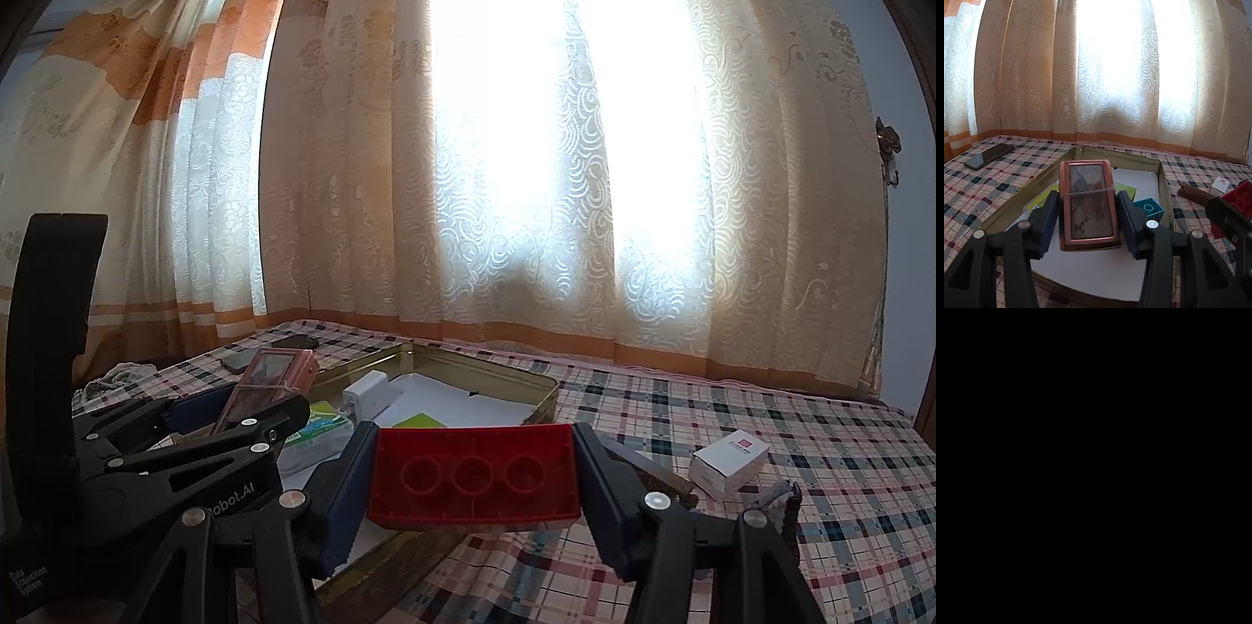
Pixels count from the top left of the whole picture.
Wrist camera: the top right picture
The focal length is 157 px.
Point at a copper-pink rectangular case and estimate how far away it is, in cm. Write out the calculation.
Position in the image: (1088, 205)
Edges: (1059, 207), (1115, 202)
Apparent size = sqrt((1115 - 1059)^2 + (207 - 202)^2) = 56 px
Actual size: about 4.0 cm
Depth = focal length * actual size / apparent size = 157 * 4.0 / 56 = 11.2 cm
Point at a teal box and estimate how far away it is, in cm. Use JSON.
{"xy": [1148, 207], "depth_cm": 18.6}
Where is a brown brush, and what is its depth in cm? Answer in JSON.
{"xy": [1192, 192], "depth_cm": 25.6}
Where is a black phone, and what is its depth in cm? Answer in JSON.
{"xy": [989, 156], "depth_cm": 37.4}
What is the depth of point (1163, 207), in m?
0.208
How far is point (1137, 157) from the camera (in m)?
0.330
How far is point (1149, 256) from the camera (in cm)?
6.4
